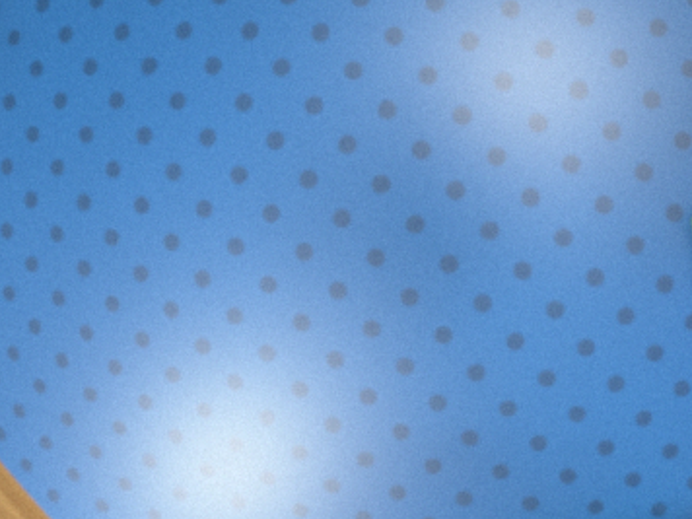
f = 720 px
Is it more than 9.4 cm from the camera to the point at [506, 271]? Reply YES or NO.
YES
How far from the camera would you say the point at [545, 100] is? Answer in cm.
The point at [545, 100] appears at a camera distance of 17.8 cm.
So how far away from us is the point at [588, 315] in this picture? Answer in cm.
The distance between the lens and the point at [588, 315] is 18.5 cm.
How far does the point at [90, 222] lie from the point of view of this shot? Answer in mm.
In this image, the depth of the point at [90, 222] is roughly 207 mm.
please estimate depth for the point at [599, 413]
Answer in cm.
The range from the camera to the point at [599, 413] is 18.9 cm.
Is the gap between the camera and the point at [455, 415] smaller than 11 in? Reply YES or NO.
YES
